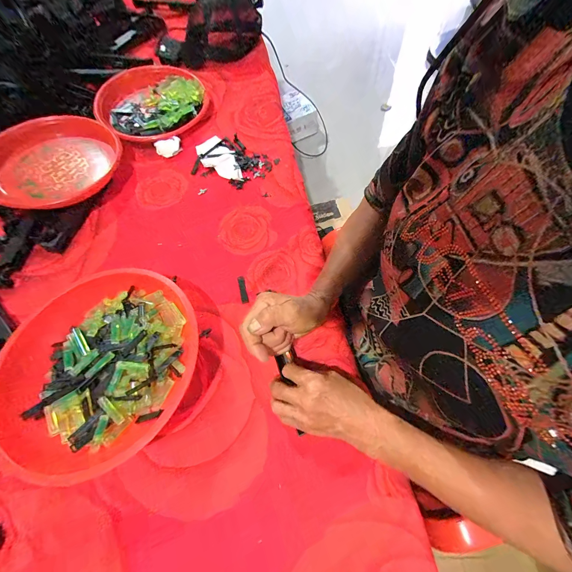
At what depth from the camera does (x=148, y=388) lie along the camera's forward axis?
0.360 metres

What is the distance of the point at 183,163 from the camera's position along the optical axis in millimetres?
613

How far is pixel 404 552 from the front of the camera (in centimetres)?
27.8

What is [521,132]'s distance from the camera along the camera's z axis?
0.540 feet

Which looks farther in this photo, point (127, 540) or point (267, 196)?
point (267, 196)

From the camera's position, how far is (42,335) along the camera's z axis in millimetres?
380

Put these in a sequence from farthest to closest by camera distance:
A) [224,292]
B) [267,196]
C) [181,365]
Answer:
[267,196], [224,292], [181,365]

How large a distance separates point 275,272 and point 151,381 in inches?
9.34

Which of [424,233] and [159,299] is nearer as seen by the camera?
[424,233]

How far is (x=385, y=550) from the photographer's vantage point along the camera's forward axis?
0.280 m

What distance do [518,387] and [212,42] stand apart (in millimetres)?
1007

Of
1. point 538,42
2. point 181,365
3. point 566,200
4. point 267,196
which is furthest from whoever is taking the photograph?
point 267,196

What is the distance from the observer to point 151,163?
607mm

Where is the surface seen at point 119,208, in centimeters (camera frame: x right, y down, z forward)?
(-32.9, -15.3, 54.2)

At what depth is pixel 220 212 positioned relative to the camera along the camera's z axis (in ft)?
1.722

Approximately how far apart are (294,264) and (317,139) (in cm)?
122.0

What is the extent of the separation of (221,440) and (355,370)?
0.193m

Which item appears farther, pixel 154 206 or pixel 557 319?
pixel 154 206

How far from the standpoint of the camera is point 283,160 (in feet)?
1.902

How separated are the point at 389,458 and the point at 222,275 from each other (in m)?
0.335

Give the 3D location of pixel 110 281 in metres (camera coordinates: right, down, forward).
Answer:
(-0.258, -0.007, 0.402)

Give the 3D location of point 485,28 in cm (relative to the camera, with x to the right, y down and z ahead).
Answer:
(14.0, -18.1, 19.2)

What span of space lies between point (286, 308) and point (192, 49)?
860 millimetres
